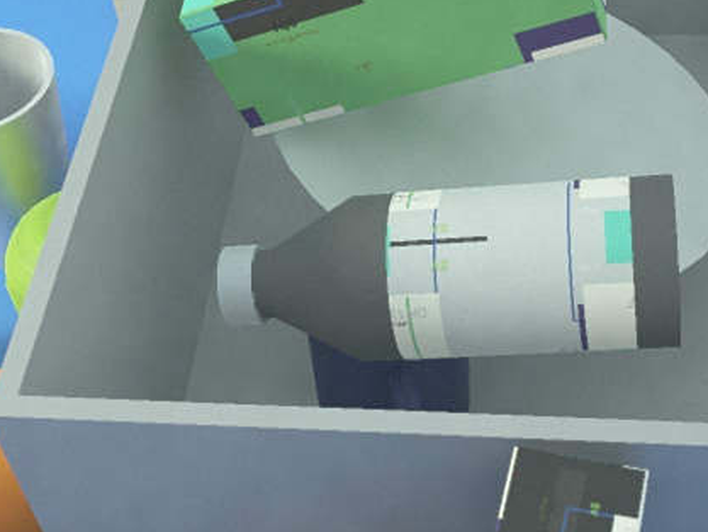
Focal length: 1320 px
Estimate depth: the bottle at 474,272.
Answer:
449 mm
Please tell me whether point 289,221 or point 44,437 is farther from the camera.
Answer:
point 289,221
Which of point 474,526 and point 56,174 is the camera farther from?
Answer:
point 56,174
